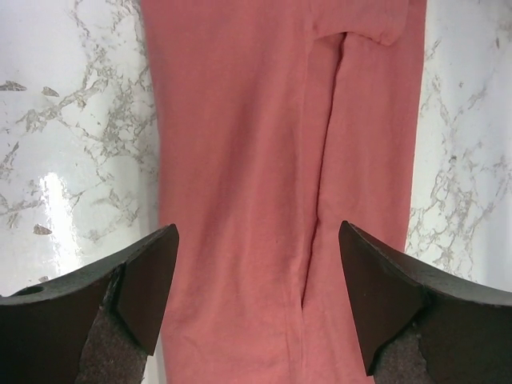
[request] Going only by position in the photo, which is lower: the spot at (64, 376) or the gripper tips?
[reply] the spot at (64, 376)
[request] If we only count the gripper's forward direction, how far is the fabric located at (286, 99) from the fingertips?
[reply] roughly 14.0 centimeters
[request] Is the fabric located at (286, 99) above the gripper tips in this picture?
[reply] yes
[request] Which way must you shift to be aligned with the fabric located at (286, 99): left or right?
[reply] right
